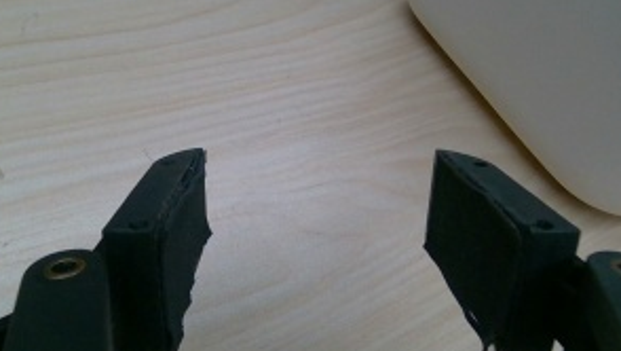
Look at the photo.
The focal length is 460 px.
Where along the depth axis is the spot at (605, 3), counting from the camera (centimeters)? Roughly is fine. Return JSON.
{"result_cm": 15}
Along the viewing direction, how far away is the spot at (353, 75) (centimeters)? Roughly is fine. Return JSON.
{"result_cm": 22}
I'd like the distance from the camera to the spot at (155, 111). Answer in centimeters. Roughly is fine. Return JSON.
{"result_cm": 18}
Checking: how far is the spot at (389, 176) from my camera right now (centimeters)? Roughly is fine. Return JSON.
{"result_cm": 19}
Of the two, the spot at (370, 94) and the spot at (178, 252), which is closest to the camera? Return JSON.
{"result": "spot at (178, 252)"}
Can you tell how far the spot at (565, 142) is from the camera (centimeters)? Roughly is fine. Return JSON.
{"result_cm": 18}
